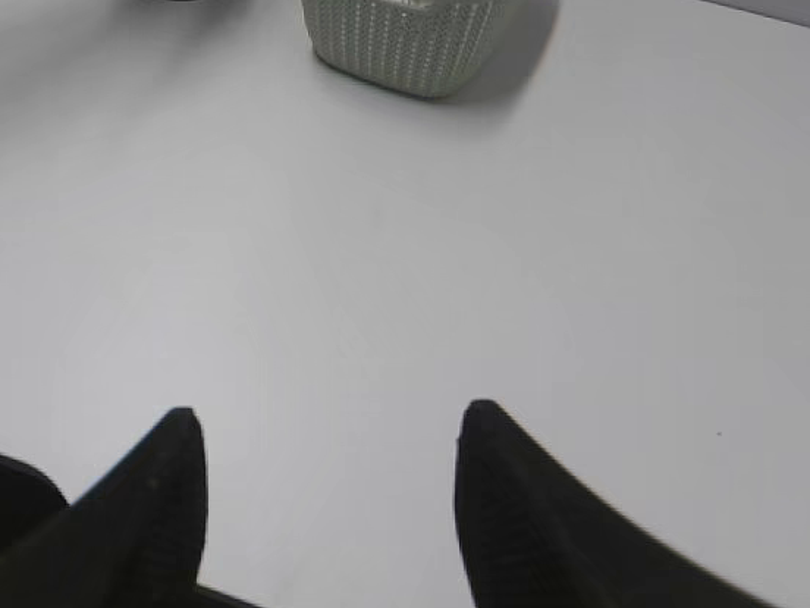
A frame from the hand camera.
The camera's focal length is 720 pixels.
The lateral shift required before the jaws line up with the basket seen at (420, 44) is 0.062 meters right.
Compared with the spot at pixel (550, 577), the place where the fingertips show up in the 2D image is higher.
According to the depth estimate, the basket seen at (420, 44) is 0.471 meters from the camera.
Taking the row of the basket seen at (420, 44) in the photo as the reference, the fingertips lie below it.
